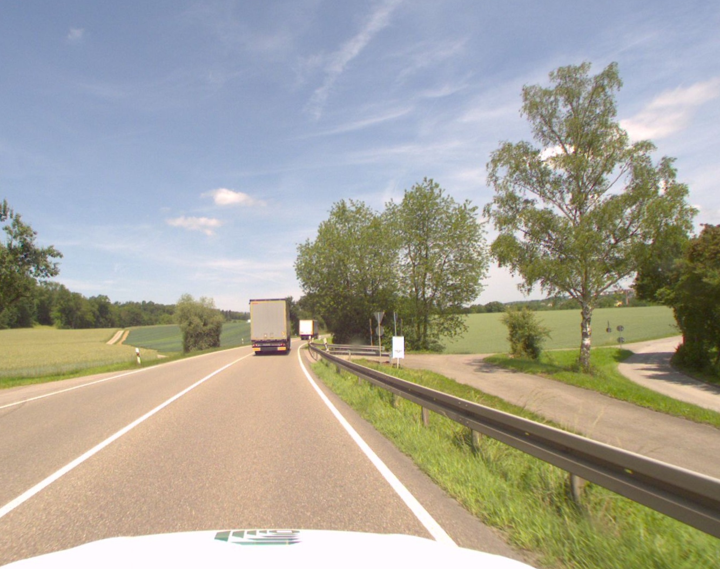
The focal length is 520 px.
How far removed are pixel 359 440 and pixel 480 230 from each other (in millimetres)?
44089

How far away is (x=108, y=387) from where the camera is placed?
1496cm

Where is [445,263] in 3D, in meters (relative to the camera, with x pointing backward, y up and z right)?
(-49.83, 1.66, 7.08)

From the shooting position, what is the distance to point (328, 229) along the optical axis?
160 feet

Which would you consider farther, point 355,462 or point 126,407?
point 126,407

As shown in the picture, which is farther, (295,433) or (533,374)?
(533,374)

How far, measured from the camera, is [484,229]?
49779 mm

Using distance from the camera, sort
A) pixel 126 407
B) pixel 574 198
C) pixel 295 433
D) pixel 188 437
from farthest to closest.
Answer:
1. pixel 574 198
2. pixel 126 407
3. pixel 295 433
4. pixel 188 437

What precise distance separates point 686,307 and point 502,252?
2003 cm

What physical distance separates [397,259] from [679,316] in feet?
67.4

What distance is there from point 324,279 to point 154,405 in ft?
122

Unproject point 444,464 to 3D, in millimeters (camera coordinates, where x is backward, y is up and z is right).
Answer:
(-5887, -1950, 878)

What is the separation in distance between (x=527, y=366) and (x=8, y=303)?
28.1 meters

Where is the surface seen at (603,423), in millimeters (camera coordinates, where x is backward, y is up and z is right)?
(-18715, -4552, 7640)

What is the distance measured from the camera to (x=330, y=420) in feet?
30.1

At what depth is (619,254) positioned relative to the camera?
1280 inches

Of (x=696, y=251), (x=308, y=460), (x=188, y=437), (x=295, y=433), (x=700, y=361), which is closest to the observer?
(x=308, y=460)

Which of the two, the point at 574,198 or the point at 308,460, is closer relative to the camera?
the point at 308,460

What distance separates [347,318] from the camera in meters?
50.7

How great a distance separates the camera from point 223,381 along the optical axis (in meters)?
17.0

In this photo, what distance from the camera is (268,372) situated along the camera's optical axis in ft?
68.5

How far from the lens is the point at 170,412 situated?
9.74 metres

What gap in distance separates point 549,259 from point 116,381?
21475mm
